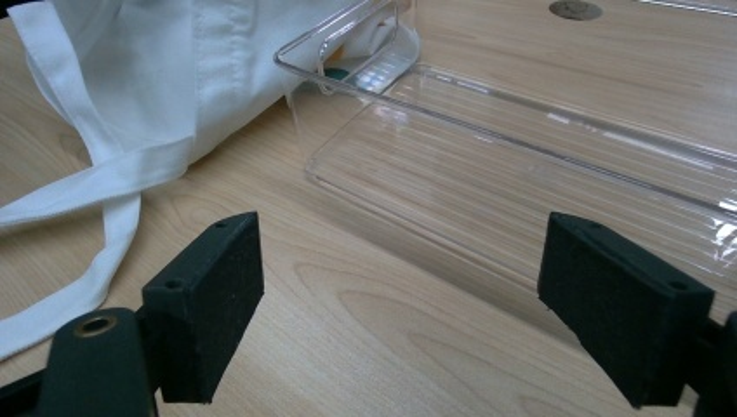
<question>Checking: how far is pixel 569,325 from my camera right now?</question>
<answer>Approx. 86 mm.</answer>
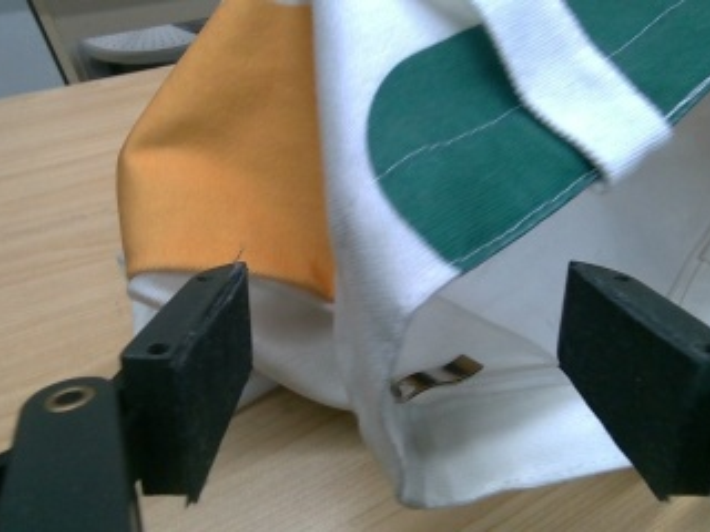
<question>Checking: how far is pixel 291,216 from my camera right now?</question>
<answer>Approx. 170 mm.</answer>
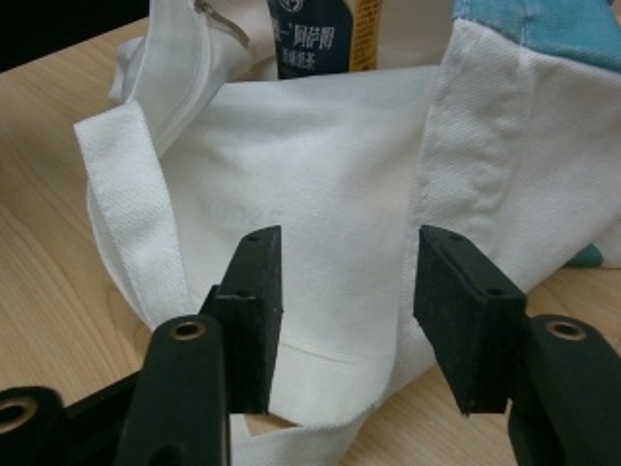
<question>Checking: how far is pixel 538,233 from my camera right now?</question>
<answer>Approx. 139 mm.</answer>
